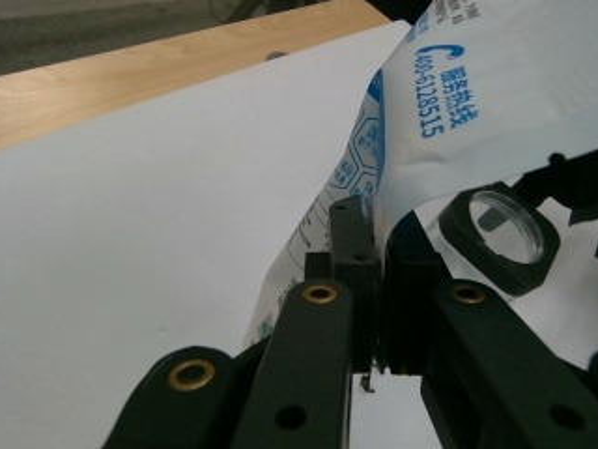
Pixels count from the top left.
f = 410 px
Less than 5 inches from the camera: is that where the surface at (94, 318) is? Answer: no
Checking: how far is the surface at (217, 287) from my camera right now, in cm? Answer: 26.2 centimetres
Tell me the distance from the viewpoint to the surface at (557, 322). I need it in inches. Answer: 13.0 inches
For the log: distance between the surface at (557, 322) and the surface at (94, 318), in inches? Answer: 13.8 inches
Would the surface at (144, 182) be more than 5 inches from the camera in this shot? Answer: yes
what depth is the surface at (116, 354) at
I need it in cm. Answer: 22.3 centimetres
